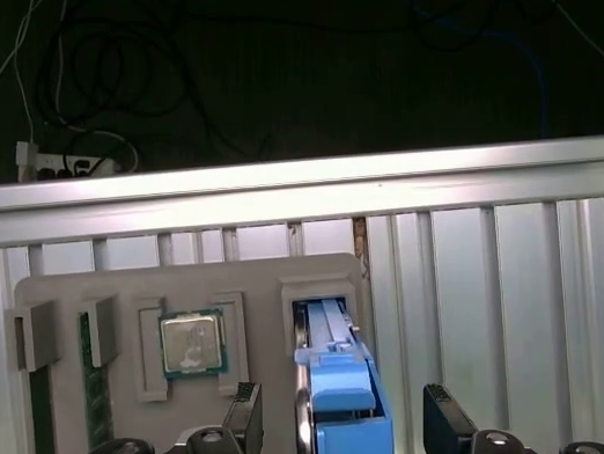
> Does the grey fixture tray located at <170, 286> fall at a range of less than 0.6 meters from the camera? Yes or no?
Yes.
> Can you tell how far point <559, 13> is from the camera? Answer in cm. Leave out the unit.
110.4
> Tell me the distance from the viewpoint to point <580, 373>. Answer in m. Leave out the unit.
0.284
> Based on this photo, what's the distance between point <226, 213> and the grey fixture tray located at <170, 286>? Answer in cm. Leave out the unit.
5.4
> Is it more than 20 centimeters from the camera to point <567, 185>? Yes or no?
Yes.
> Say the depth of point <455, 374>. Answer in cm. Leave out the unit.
28.4
